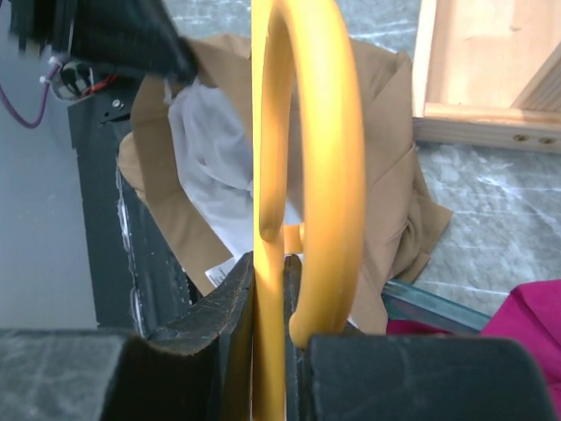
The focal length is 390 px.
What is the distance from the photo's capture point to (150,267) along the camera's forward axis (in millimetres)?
442

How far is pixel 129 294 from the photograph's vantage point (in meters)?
0.438

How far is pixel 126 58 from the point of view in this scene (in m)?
0.254

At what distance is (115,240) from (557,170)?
481 millimetres

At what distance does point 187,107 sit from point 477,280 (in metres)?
0.308

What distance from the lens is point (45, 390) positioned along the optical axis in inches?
1.23

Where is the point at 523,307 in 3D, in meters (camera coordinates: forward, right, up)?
(0.272, 0.174, -0.070)

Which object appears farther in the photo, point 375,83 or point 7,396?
point 375,83

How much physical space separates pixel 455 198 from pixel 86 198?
430mm

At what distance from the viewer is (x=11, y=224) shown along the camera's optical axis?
0.500 meters

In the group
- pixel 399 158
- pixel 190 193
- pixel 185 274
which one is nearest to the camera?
pixel 399 158

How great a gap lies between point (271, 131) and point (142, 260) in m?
0.375

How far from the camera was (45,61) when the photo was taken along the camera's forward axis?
557 mm

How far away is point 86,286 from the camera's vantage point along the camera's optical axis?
453 mm

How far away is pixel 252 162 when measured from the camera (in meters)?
0.336

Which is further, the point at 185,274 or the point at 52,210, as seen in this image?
the point at 52,210

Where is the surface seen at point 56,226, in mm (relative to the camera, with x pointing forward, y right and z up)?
(483, -280, -20)
